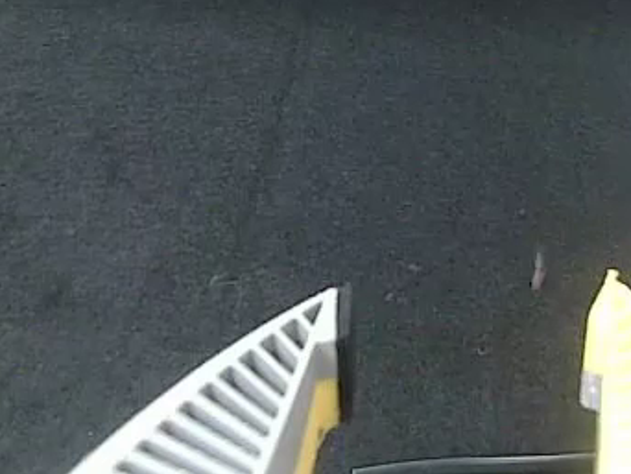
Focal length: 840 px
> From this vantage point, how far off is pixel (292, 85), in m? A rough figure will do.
0.32
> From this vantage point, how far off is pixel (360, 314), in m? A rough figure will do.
0.26
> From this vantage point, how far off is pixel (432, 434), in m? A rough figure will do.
0.23
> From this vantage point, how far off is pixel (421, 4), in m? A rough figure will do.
0.35
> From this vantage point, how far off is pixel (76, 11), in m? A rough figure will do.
0.36
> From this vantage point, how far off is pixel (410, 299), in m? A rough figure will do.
0.26
